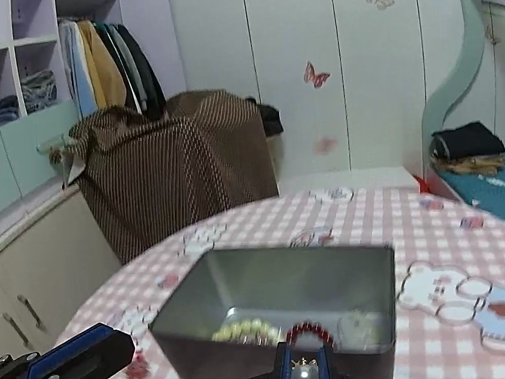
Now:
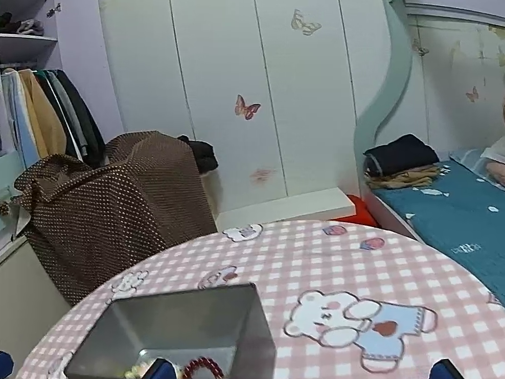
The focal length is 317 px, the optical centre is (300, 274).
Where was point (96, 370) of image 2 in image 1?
[181, 329]
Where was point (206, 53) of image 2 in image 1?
[276, 18]
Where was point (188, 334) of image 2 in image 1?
[295, 295]
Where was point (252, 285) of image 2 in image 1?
[388, 248]
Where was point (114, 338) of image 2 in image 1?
[203, 293]
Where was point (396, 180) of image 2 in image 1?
[463, 166]
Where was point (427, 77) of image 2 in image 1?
[498, 67]
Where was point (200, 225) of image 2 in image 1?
[262, 188]
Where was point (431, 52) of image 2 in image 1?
[502, 42]
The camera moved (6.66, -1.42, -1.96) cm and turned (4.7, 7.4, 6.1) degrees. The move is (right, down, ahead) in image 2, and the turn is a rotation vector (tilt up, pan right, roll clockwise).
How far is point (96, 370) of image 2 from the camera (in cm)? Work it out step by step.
Match in image 1: (181, 329)
Lens distortion: too large to triangulate
Estimated depth: about 21.4 cm
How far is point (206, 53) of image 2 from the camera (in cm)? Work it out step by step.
Match in image 1: (276, 18)
Lens distortion: too large to triangulate
Estimated depth: about 116.6 cm
